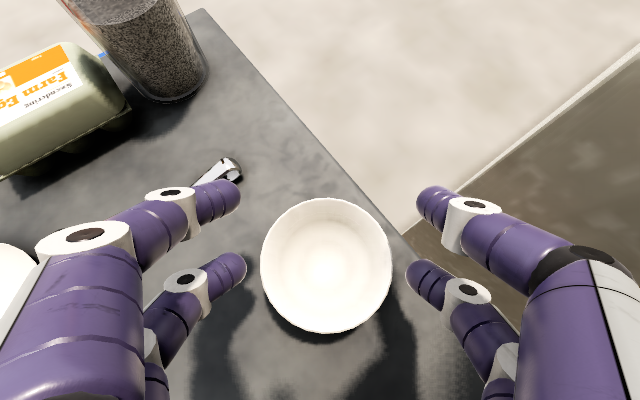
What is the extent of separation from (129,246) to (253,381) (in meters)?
0.212

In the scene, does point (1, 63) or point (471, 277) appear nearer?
point (471, 277)

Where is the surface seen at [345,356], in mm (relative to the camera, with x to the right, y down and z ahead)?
(25, 151, 260)

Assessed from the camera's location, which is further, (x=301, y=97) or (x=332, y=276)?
(x=301, y=97)

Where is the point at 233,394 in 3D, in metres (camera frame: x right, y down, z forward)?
(-0.080, 0.181, 0.251)

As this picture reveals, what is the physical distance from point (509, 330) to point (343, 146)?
1063 millimetres

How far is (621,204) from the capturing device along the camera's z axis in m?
0.241

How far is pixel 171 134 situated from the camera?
0.345 m

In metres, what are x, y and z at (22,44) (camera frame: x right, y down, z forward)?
(-1.523, -0.796, 1.382)

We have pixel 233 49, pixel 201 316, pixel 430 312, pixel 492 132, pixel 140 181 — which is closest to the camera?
pixel 201 316

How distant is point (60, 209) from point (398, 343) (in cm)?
40.3

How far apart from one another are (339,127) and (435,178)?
1.507 ft

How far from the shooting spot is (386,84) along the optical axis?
1267mm

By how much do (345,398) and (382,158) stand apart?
0.989 metres

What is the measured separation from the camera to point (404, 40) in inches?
53.37

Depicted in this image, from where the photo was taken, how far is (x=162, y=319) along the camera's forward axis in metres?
0.143

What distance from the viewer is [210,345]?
0.265 metres

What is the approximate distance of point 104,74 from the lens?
12.58 inches

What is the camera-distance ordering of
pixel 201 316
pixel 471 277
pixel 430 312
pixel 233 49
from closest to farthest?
pixel 201 316 < pixel 430 312 < pixel 233 49 < pixel 471 277

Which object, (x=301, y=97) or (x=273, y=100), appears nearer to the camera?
(x=273, y=100)

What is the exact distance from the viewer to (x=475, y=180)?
374mm

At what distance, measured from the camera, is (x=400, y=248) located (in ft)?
0.963

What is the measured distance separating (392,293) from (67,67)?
0.424 m
